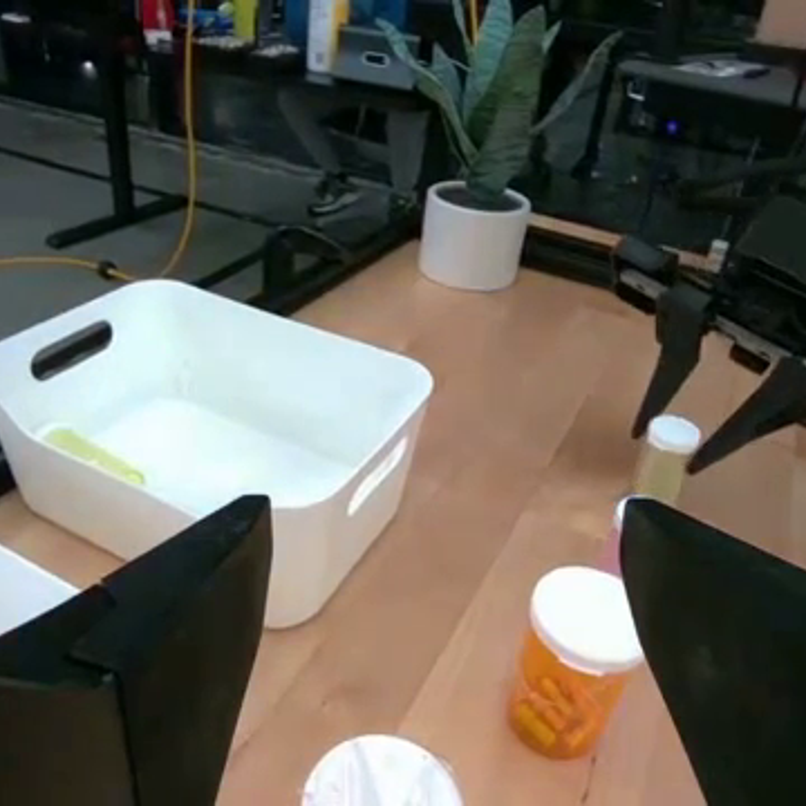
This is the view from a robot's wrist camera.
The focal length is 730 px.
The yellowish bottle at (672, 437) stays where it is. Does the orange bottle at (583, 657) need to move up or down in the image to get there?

up

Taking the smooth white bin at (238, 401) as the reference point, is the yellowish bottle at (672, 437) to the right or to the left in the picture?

right

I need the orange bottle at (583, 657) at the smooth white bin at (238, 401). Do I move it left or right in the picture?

left

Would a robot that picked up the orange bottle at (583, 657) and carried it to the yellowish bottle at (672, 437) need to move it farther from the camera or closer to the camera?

farther

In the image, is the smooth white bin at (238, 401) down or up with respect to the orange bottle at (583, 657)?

up

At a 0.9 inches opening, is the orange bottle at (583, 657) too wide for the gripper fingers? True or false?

True.

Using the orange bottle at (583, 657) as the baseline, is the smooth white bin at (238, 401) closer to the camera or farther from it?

farther

